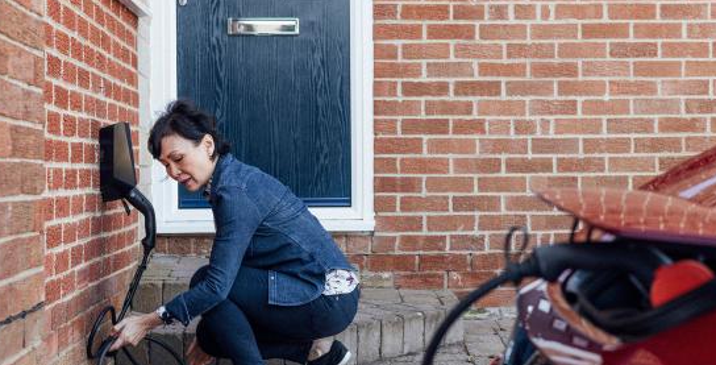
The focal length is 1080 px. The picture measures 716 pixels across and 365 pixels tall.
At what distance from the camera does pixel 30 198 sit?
120 inches

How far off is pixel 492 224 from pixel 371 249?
66cm

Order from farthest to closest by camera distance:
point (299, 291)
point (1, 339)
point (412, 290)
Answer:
1. point (412, 290)
2. point (299, 291)
3. point (1, 339)

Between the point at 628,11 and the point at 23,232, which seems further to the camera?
the point at 628,11

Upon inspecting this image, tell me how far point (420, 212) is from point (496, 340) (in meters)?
0.90

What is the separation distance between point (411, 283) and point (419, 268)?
95 millimetres

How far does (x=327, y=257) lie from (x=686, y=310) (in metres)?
3.02

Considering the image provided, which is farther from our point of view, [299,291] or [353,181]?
[353,181]

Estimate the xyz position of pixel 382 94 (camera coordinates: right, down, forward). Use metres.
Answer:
(0.13, -0.47, 5.73)

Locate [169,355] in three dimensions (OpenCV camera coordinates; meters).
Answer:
(-0.78, 0.71, 4.49)

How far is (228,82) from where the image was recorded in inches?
230

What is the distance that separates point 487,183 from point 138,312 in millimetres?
1968

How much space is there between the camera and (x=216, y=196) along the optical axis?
3.94 metres

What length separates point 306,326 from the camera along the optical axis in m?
4.16

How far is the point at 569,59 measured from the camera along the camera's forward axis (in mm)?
5750

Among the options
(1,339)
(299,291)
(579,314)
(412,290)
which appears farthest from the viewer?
(412,290)

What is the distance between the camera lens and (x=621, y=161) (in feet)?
19.0

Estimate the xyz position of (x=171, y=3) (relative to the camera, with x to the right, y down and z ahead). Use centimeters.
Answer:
(-100, -96, 579)

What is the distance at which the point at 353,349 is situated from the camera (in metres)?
4.73

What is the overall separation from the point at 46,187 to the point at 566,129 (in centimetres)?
307

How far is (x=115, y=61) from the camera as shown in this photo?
4.81m

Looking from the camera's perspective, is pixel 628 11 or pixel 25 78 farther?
pixel 628 11

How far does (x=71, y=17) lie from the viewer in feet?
13.1
